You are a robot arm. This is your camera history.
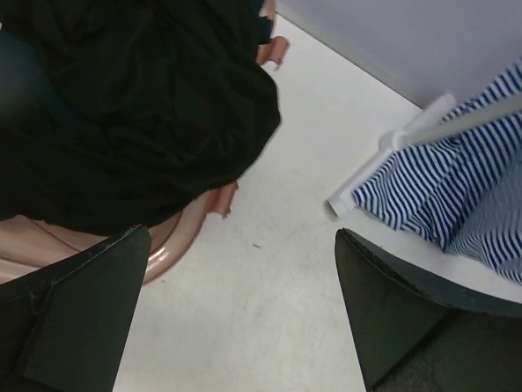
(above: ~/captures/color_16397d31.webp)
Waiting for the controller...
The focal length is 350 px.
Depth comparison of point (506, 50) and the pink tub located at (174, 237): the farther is point (506, 50).
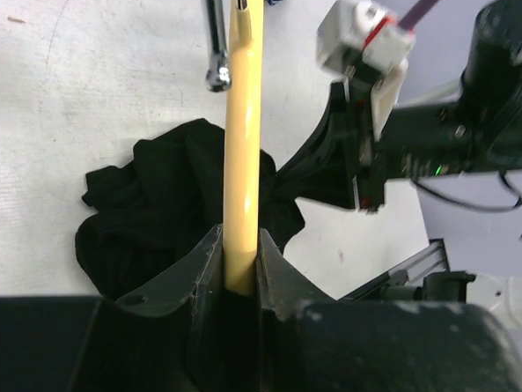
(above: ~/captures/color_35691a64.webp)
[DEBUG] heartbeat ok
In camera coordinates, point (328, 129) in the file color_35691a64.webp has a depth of 263 millimetres.
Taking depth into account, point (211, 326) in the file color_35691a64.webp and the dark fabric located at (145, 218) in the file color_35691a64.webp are 194 millimetres apart.
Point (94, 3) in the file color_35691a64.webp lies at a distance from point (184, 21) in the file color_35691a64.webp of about 105 millimetres.
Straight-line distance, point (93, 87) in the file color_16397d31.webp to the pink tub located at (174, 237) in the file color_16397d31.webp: 139 millimetres.
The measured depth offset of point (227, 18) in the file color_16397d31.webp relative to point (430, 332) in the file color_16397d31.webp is 210 millimetres.
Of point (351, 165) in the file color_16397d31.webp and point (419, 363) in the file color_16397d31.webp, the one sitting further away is point (351, 165) in the file color_16397d31.webp.
